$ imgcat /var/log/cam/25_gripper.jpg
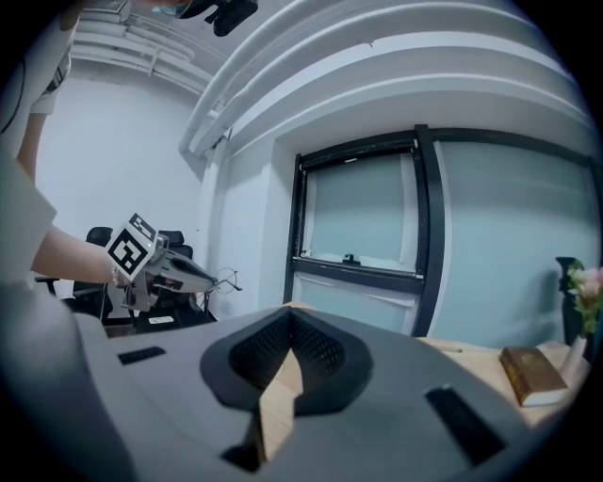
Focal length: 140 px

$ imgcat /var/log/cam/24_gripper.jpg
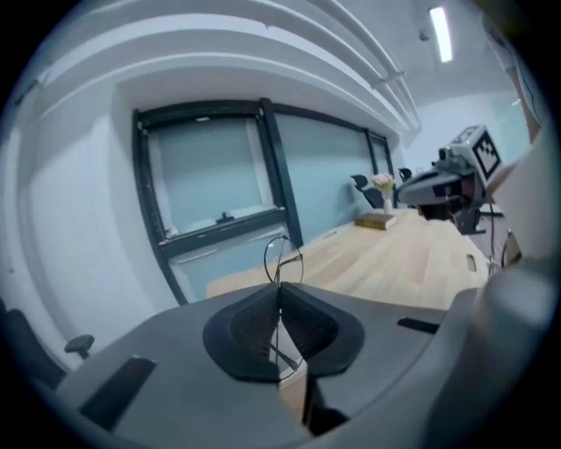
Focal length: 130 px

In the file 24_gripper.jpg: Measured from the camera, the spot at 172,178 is 648 millimeters away.
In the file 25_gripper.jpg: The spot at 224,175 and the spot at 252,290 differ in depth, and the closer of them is the spot at 252,290.
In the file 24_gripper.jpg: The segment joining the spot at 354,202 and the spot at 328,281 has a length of 1415 millimeters.
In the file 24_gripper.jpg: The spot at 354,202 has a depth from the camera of 1479 millimeters.
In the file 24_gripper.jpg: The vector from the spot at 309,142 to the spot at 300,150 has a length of 163 millimeters.
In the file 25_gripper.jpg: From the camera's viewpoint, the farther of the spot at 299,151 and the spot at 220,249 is the spot at 220,249.
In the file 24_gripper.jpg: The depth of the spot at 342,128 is 1340 millimeters.
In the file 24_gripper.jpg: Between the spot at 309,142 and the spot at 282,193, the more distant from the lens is the spot at 309,142.
